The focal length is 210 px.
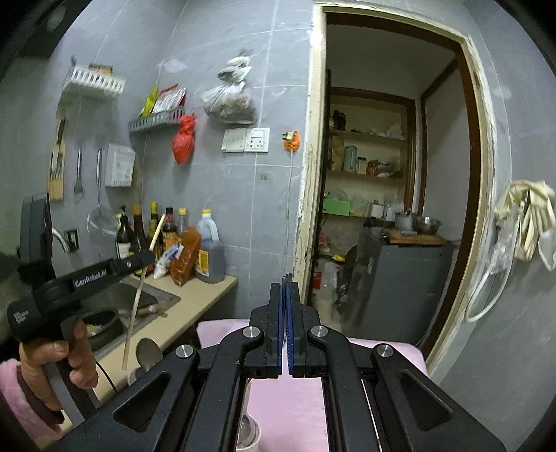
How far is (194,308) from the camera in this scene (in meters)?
0.56

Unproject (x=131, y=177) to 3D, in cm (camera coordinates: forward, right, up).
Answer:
(70.1, -60.6, 23.4)

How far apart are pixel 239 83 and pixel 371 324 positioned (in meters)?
1.32

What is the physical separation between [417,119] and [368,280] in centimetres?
153.1

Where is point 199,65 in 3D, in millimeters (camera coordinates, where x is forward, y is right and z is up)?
(654, -344, 728)

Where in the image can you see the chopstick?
[133,312]

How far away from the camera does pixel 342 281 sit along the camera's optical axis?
166.9 centimetres

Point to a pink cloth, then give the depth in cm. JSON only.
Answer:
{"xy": [288, 400], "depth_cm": 30.6}

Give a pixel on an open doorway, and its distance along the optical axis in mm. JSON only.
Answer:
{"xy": [382, 194], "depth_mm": 1828}

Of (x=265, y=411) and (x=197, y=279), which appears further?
(x=197, y=279)

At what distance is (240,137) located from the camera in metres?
0.67

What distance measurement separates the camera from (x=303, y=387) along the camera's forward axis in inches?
13.23

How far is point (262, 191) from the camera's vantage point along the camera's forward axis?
70.4 cm

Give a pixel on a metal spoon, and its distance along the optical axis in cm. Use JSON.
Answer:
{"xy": [148, 352], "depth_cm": 20.0}

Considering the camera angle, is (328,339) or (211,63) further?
(211,63)

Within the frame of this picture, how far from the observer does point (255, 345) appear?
2.88 inches

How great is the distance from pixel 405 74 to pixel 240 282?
2.22 metres

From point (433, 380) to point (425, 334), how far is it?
38.8cm

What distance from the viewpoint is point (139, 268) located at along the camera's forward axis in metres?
0.18

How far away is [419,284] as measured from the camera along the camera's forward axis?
0.97 m

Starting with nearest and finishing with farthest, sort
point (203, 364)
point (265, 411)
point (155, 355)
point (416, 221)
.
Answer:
1. point (203, 364)
2. point (155, 355)
3. point (265, 411)
4. point (416, 221)
